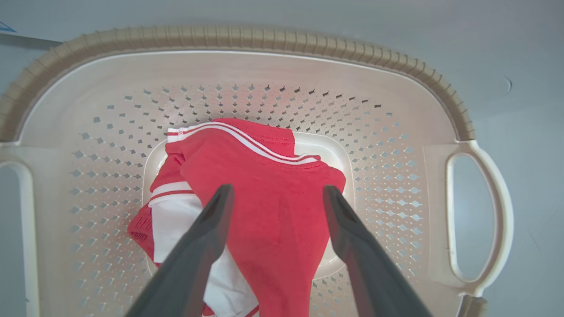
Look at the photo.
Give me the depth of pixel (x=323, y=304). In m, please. ~0.180 m
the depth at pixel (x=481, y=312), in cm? ~11.7 cm
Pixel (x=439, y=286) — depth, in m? ~0.139 m
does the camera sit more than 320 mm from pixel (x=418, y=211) no
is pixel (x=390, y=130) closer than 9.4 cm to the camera no
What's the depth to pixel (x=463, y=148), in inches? ~5.2 in
